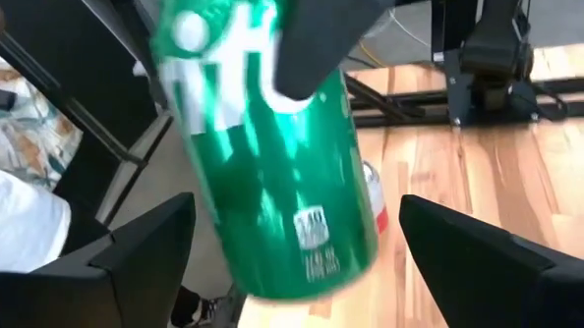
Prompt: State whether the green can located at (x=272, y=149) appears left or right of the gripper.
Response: left

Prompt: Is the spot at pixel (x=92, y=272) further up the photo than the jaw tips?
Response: no

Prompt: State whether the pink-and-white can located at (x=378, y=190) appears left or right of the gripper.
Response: right

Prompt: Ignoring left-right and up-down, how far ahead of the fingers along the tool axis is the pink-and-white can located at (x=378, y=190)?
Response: 0.287m

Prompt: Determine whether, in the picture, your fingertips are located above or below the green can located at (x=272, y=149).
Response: below

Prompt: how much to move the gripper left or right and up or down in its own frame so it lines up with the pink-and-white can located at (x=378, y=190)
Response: right: 0.126m / down: 0.144m

